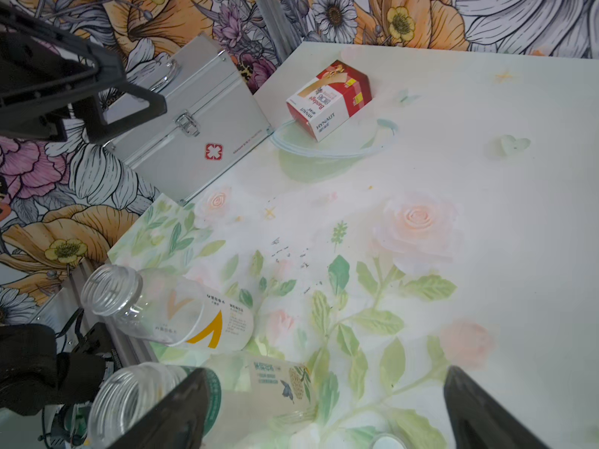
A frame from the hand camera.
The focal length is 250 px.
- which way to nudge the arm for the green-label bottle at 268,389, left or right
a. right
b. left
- b.
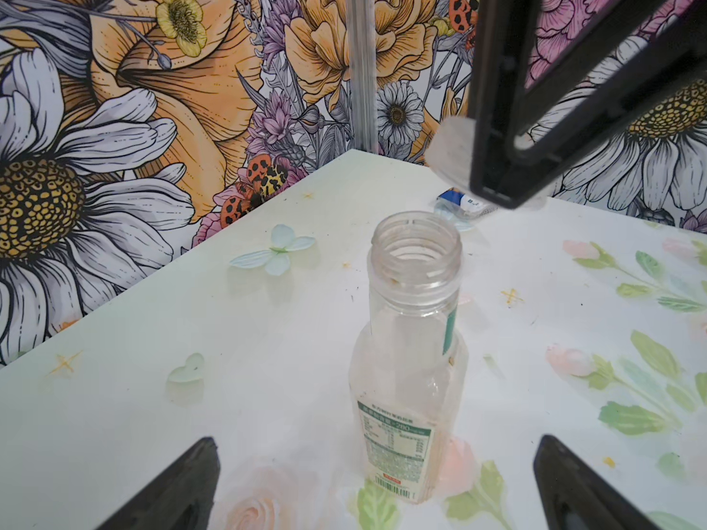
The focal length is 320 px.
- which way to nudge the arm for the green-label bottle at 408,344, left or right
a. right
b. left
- a.
